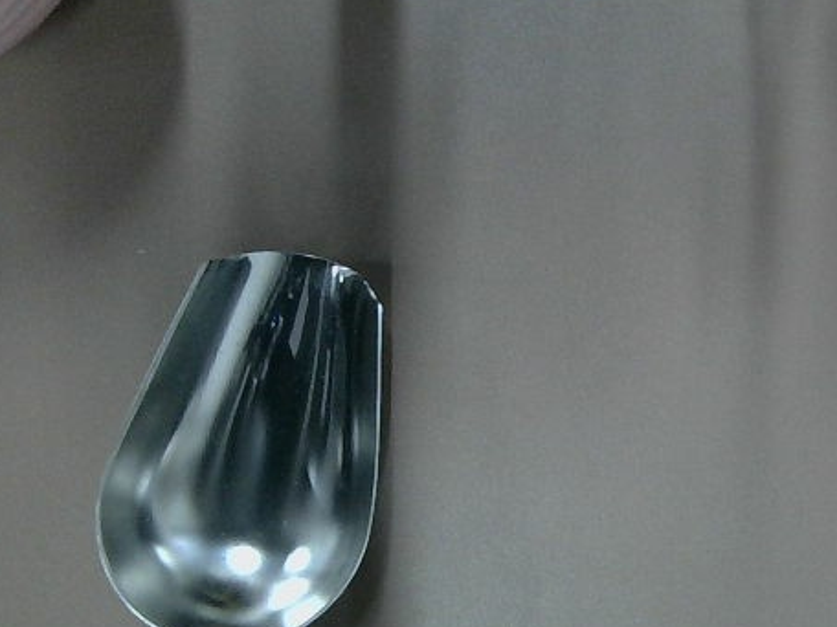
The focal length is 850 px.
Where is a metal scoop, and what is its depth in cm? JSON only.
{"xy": [241, 479], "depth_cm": 31.9}
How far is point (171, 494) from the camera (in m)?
0.314
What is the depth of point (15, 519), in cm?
34.3
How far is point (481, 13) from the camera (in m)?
0.333
